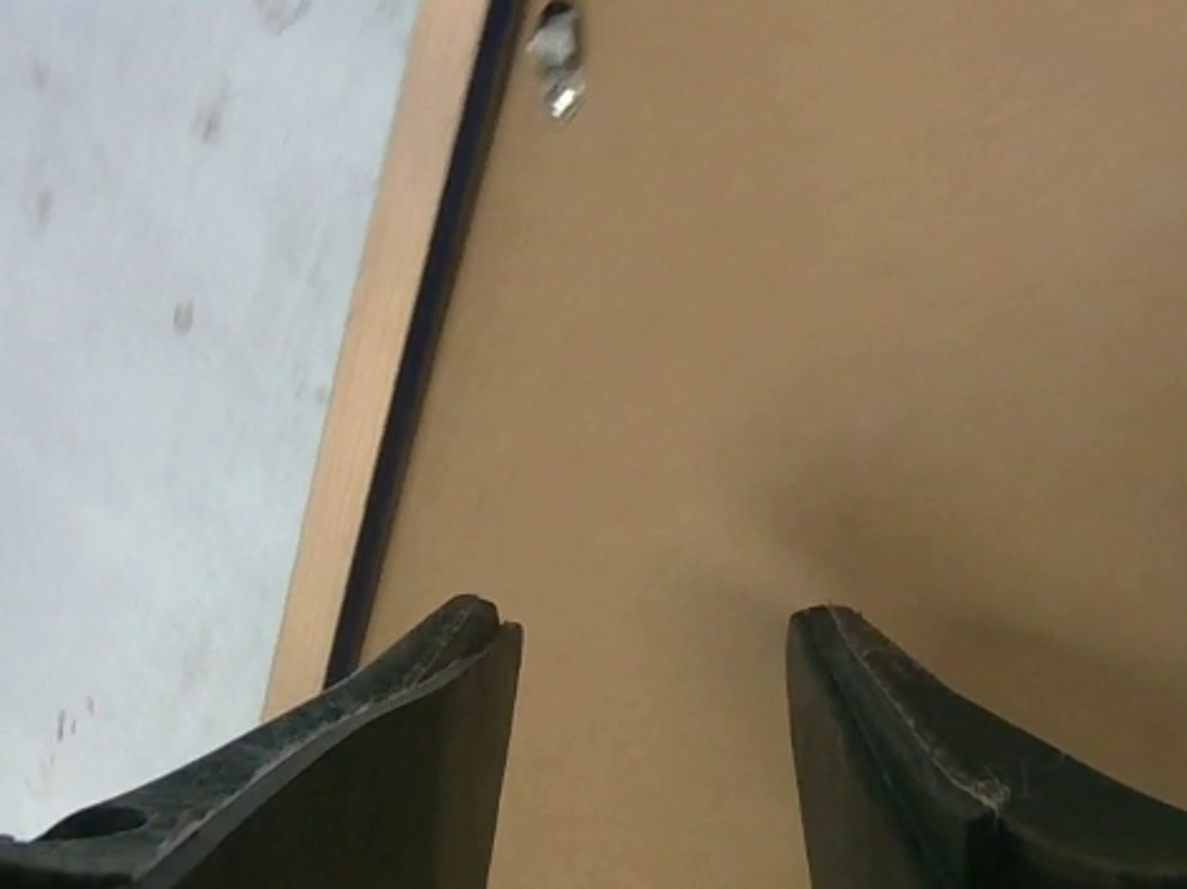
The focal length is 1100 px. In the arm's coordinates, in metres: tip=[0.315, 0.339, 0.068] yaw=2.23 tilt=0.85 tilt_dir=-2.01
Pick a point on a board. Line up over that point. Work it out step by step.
Board: pixel (1120, 260)
Where the gripper would land: (794, 549)
Error right in the image ≈ 0.053 m
Error up in the image ≈ 0.050 m
Image right, in the arm's axes = (cos(yaw), sin(yaw)) = (cos(2.23), sin(2.23)) = (-0.612, 0.790)
Image up, in the arm's axes = (-sin(yaw), cos(yaw)) = (-0.790, -0.612)
Move = error right × image right + error up × image up = 0.053 × (-0.612, 0.790) + 0.050 × (-0.790, -0.612) = (-0.072, 0.011) m
Target = tip + move = (0.315, 0.339) + (-0.072, 0.011) = (0.243, 0.350) m
Distance to move = √((-0.072)² + 0.011²) = 0.073 m
Lined up already (within 0.02 m)? 0.073 ≥ 0.02, so no
